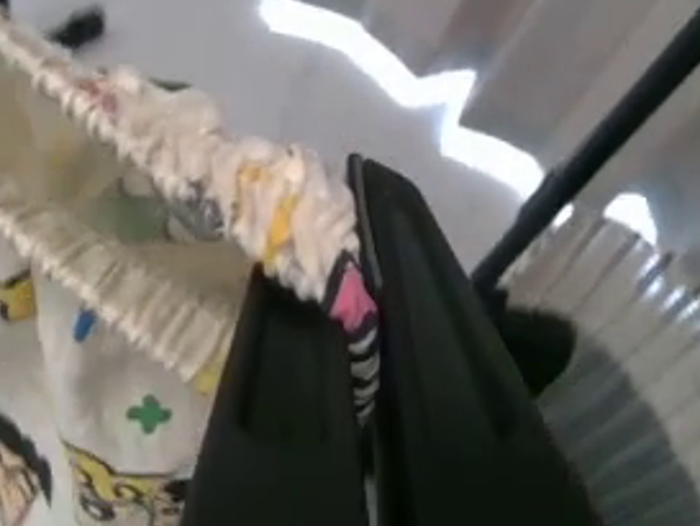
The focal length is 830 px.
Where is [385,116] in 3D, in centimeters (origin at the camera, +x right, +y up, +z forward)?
(5.7, 24.8, 141.2)

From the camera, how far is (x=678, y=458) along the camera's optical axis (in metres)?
0.86

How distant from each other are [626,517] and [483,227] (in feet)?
1.82

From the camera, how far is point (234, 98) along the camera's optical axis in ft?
4.37

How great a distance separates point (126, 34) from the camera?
52.48 inches

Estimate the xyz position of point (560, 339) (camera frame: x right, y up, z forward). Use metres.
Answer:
(0.158, -0.057, 0.660)

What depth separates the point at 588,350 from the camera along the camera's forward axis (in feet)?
2.97

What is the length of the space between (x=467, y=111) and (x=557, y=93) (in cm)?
16.0

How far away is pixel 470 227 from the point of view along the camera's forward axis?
135.7cm

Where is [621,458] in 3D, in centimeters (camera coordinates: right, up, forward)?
(28.0, -20.2, 91.7)

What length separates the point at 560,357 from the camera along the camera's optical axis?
2.170ft

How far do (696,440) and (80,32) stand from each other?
101.8 centimetres

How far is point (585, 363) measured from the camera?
91.4 cm

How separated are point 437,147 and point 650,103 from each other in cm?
79.7

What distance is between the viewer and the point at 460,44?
1.36 m

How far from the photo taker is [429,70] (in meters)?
1.42

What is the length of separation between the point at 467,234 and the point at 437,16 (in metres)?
0.35
